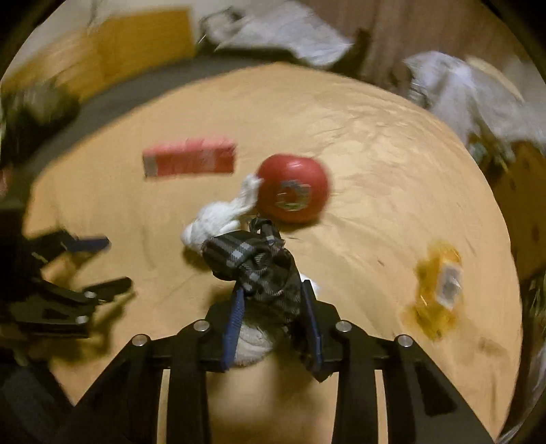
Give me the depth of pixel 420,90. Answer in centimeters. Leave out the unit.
111.0
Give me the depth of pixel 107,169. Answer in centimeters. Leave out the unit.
26.7
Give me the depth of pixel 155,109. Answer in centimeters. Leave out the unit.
42.6
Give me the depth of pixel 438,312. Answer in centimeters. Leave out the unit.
13.9
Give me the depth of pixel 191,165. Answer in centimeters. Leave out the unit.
25.2
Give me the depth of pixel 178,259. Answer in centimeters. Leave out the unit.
18.6
